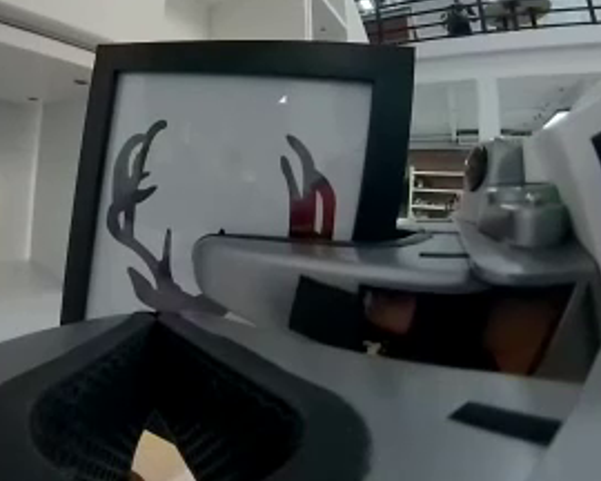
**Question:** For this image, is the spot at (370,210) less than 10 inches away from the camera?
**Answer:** yes

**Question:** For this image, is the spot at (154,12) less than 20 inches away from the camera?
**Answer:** yes

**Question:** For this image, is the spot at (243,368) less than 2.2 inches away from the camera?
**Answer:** no

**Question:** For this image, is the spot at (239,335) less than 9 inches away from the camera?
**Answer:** yes

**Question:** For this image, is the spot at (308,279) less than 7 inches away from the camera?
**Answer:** yes

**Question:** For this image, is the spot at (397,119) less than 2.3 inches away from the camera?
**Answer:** no

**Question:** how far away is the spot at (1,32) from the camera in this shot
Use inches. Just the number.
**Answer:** 5.3

